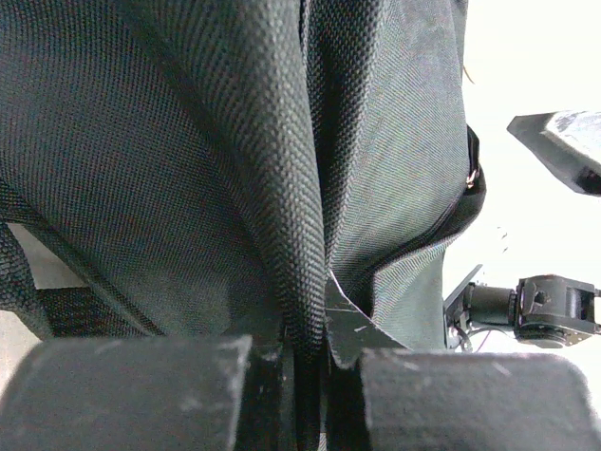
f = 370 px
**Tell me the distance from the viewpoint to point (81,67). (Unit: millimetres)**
106

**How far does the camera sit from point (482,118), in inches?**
27.0

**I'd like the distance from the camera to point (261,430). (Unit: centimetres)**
4.8

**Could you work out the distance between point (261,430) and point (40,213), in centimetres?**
10.7

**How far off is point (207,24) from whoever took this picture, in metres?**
0.074

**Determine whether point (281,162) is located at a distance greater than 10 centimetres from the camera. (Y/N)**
N

